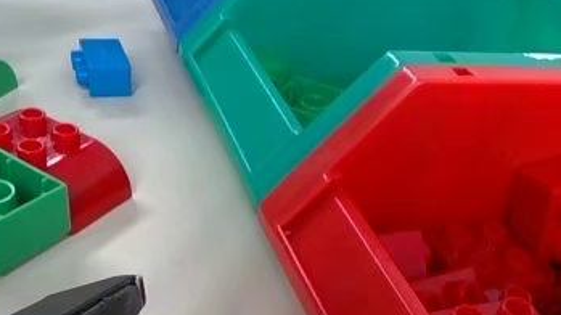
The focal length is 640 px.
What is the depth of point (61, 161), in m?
0.228
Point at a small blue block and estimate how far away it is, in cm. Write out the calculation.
Position in the image: (102, 65)
Opposite edges: (73, 67), (131, 67)
Span in pixels = 131 - 73 = 58 px
Actual span ~ 2.7 cm
Distance = focal length * actual span / span in pixels = 640 * 2.7 / 58 = 29.8 cm
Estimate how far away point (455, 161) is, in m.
0.212
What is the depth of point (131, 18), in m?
0.376
